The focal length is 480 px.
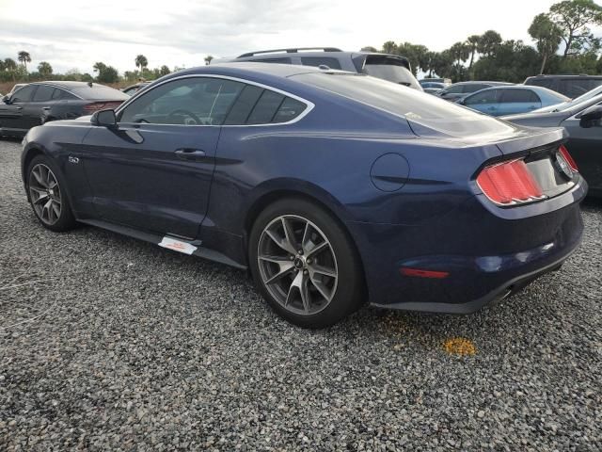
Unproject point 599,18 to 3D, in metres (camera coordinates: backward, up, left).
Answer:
(-63.94, 27.36, -39.39)

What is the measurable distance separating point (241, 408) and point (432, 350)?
41.8 inches

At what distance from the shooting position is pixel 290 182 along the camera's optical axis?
2633 millimetres

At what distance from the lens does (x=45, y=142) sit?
4.32m

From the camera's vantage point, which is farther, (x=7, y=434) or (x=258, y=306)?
(x=258, y=306)

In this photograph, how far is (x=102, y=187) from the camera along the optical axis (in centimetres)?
387

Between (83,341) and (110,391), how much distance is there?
1.74ft

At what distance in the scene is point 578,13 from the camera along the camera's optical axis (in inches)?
2527

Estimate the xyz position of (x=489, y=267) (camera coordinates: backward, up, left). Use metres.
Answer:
(-2.23, -0.19, -0.87)

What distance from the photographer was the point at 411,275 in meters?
2.36

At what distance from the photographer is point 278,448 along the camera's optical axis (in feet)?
6.25

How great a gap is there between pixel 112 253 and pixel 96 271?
0.40 metres

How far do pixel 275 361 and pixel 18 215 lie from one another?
3.93m

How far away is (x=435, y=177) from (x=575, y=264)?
216 centimetres

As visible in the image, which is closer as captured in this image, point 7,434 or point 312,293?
point 7,434

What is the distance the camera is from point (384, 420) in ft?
6.73

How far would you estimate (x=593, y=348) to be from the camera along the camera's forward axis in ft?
8.39

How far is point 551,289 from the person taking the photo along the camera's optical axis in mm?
3240

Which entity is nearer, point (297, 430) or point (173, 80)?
point (297, 430)

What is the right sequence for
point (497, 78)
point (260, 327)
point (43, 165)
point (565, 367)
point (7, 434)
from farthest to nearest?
point (497, 78), point (43, 165), point (260, 327), point (565, 367), point (7, 434)

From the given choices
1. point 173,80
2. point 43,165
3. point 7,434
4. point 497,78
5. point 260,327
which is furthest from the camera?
point 497,78

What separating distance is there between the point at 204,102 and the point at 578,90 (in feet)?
39.0

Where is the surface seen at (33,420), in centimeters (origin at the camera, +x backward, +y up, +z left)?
(-204, -82, 113)
